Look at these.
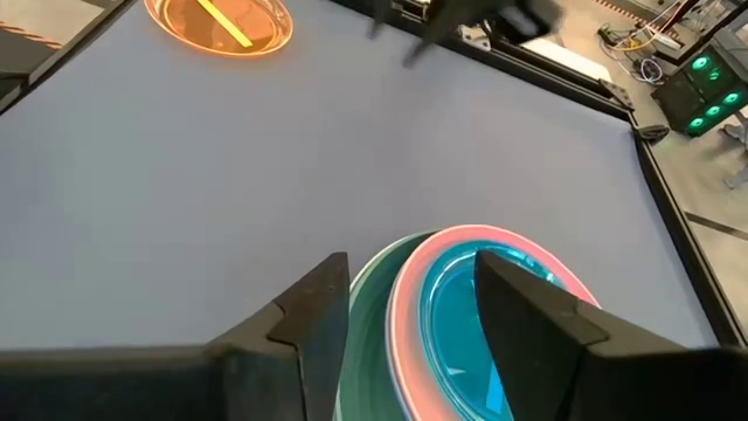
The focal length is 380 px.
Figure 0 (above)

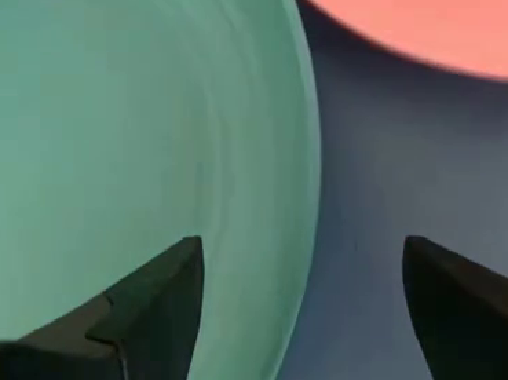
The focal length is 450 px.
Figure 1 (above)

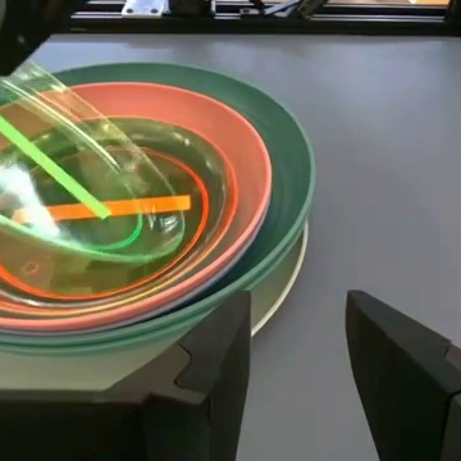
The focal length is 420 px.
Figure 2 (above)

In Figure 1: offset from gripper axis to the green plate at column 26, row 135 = Left by 89 mm and up by 20 mm.
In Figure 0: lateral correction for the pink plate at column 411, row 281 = Right.
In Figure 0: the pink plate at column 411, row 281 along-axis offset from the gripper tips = 132 mm.
